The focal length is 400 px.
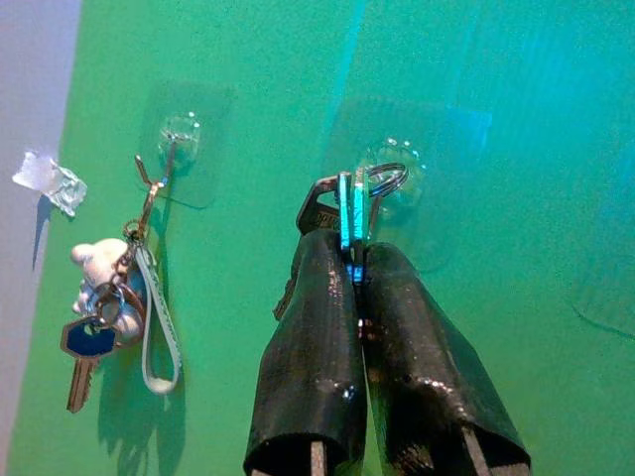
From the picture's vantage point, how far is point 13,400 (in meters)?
0.256

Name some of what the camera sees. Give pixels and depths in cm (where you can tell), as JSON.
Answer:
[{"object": "dark key", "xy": [315, 207], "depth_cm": 10.3}, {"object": "key ring", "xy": [386, 178]}, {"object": "blue carabiner", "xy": [345, 213], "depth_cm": 9.3}, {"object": "small white bear charm", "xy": [100, 268], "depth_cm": 17.4}]

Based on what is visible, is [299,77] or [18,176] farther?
[18,176]

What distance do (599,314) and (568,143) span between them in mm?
53

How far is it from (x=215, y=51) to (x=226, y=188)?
0.064 meters

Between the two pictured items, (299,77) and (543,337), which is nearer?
(543,337)

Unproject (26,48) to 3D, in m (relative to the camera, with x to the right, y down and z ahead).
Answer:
(-0.186, -0.120, 0.254)

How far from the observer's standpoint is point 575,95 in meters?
0.120

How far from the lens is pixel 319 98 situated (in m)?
0.157

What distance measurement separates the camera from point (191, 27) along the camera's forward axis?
18.6 centimetres

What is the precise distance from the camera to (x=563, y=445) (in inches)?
4.83

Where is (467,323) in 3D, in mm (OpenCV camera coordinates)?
(52, 30, 134)

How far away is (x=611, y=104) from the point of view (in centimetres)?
11.6

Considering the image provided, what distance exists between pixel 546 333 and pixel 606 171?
0.173 feet

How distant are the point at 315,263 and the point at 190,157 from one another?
0.124 meters

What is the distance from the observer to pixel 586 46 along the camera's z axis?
119 mm

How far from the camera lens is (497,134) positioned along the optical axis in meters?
0.129
